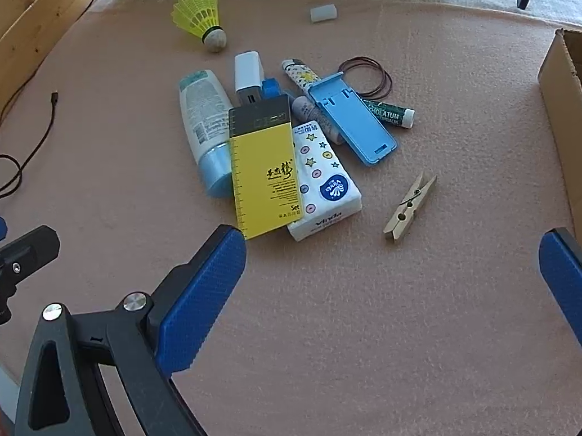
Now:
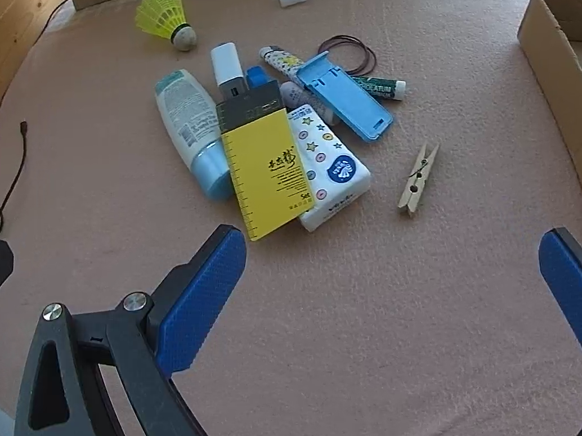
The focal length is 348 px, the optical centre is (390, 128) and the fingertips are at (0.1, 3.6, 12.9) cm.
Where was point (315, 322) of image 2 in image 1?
[285, 326]
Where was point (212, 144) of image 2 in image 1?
[221, 145]
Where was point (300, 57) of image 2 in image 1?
[318, 73]
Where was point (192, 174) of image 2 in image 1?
[199, 169]
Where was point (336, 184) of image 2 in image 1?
[326, 201]
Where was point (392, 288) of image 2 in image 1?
[363, 308]
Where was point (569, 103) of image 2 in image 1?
[574, 152]
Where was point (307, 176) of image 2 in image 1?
[300, 190]
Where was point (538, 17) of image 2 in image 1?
[558, 59]
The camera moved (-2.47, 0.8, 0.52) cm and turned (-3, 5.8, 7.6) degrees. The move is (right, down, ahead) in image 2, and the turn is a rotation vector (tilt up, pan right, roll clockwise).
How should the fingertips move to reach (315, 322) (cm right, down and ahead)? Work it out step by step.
Match in image 1: (285, 326)
Lens distortion: too large to triangulate
Depth ≈ 18.7 cm
Right of the camera ≈ -4.6 cm
Down from the camera ≈ 12.0 cm
From the fingertips = (right, down, depth) - fingertips = (-4.6, 12.0, 18.7) - (0.1, 3.6, 12.9) = (-4.7, 8.4, 5.8) cm
Is that point where the fingertips would close? no
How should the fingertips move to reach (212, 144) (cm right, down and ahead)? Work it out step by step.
Match in image 1: (221, 145)
Lens distortion: large, but it has little effect on this depth
Without the rotation = (221, 145) rotated by (3, -5.8, -7.6) degrees = (179, 153)
Disparity in x = 179 - 212 = -33 px
Pixels from centre = 179 - 390 = -211 px
Depth = (focal length * move right - pixels from centre * move ahead) / disparity = (348 * (-2.47) - (-211) * 0.52) / (-33) = (-859.56 - (-109.72)) / (-33) = -749.84 / (-33) = 22.7 cm
Right of the camera ≈ -12.9 cm
Down from the camera ≈ 1.2 cm
From the fingertips = (right, down, depth) - fingertips = (-12.9, 1.2, 22.7) - (0.1, 3.6, 12.9) = (-13.0, -2.4, 9.8) cm
Is that point where the fingertips would close? no
